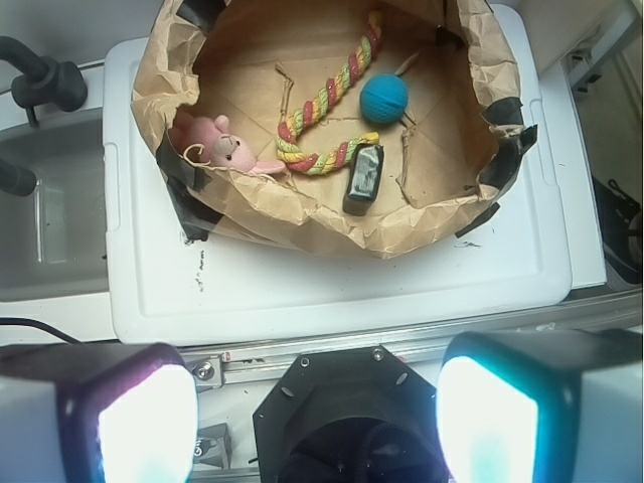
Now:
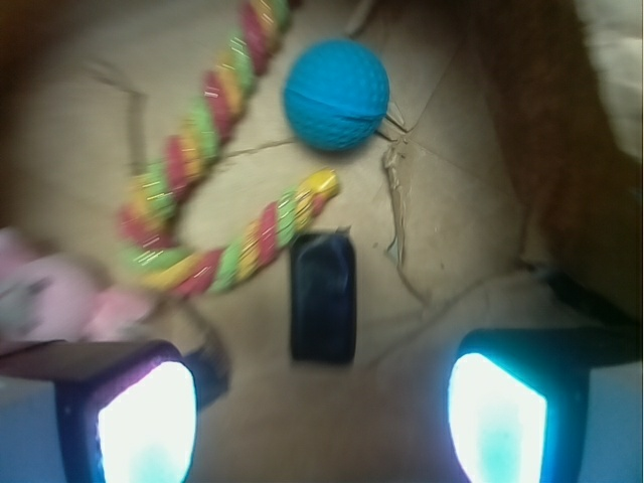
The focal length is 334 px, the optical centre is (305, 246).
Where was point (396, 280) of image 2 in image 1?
[399, 194]
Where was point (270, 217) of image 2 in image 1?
[344, 146]
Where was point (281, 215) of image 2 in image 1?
[349, 146]
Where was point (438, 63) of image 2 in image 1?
[436, 98]
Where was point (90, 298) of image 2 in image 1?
[252, 159]
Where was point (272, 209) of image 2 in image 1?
[345, 143]
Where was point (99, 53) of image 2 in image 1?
[278, 59]
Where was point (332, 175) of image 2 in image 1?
[377, 135]
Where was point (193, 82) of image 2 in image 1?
[320, 82]
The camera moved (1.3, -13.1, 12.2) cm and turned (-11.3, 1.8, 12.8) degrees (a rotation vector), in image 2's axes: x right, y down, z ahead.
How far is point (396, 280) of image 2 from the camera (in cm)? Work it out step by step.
In image 1: (399, 194)
Lens distortion: small
Without the rotation = (399, 194) rotated by (11.3, -1.8, -12.8) degrees = (371, 105)
Shift in y = 105 - 280 = -175 px
Pixels from centre = 105 - 246 = -141 px
Depth = (focal length * move down - pixels from centre * move ahead) / shift = (334 * (-13.1) - (-141) * 12.2) / (-175) = (-4375.4 - (-1720.2)) / (-175) = -2655.2 / (-175) = 15.2 cm
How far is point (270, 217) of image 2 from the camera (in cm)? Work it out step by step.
In image 1: (344, 146)
Lens distortion: small
Without the rotation = (344, 146) rotated by (11.3, -1.8, -12.8) degrees = (304, 64)
Shift in y = 64 - 217 = -153 px
Pixels from centre = 64 - 246 = -182 px
Depth = (focal length * move down - pixels from centre * move ahead) / shift = (334 * (-13.1) - (-182) * 12.2) / (-153) = (-4375.4 - (-2220.4)) / (-153) = -2155 / (-153) = 14.1 cm
